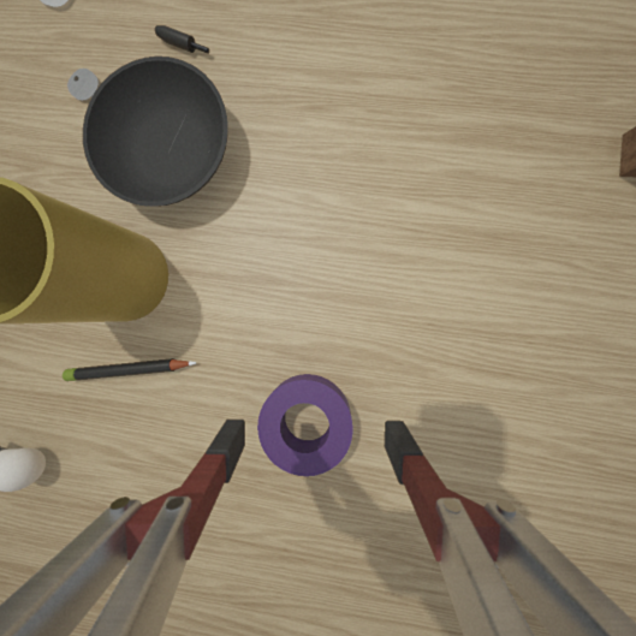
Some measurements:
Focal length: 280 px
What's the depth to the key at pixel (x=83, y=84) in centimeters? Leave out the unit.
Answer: 20.6
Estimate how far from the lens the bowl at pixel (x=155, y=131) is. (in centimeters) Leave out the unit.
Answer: 20.2
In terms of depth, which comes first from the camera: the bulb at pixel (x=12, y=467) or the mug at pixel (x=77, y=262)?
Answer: mug
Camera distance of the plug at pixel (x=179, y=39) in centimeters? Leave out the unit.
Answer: 19.5
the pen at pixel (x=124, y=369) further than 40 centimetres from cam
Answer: No
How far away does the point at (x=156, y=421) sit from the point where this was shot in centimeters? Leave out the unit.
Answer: 20.7
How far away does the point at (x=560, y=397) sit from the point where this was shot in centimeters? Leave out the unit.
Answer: 18.8
